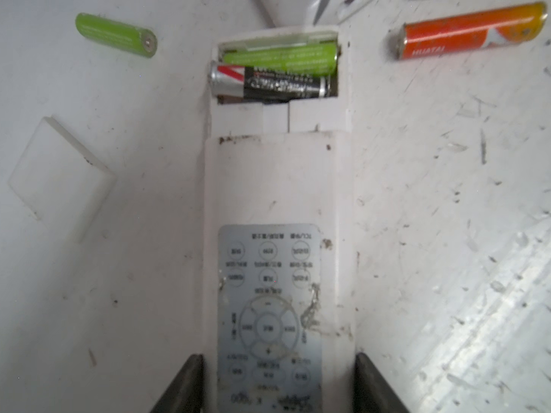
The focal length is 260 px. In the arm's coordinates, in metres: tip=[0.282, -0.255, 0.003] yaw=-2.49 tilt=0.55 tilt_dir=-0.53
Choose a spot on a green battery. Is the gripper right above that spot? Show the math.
Green battery: at (131, 38)
Spot straight below the gripper: (275, 368)
Gap right in the picture ≈ -0.067 m
Gap up in the picture ≈ 0.129 m
Picture right, in the arm's axes = (cos(yaw), sin(yaw)) = (cos(-2.49), sin(-2.49)) = (-0.795, -0.606)
Picture up, in the arm's axes = (-sin(yaw), cos(yaw)) = (0.606, -0.795)
Move = gap right × picture right + gap up × picture up = -0.067 × (-0.795, -0.606) + 0.129 × (0.606, -0.795) = (0.131, -0.062) m
Goal = tip + move = (0.282, -0.255) + (0.131, -0.062) = (0.413, -0.317) m
Length of the move = √(0.131² + (-0.062)²) = 0.145 m
Lined up (within 0.02 m)? 0.145 ≥ 0.02, so no
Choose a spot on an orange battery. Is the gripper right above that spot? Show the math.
Orange battery: at (506, 25)
Spot straight below the gripper: (275, 368)
Gap right in the picture ≈ 0.077 m
Gap up in the picture ≈ 0.109 m
Picture right, in the arm's axes = (cos(yaw), sin(yaw)) = (cos(-2.49), sin(-2.49)) = (-0.795, -0.606)
Picture up, in the arm's axes = (-sin(yaw), cos(yaw)) = (0.606, -0.795)
Move = gap right × picture right + gap up × picture up = 0.077 × (-0.795, -0.606) + 0.109 × (0.606, -0.795) = (0.005, -0.133) m
Goal = tip + move = (0.282, -0.255) + (0.005, -0.133) = (0.287, -0.388) m
Length of the move = √(0.005² + (-0.133)²) = 0.133 m
Lined up (within 0.02 m)? 0.133 ≥ 0.02, so no
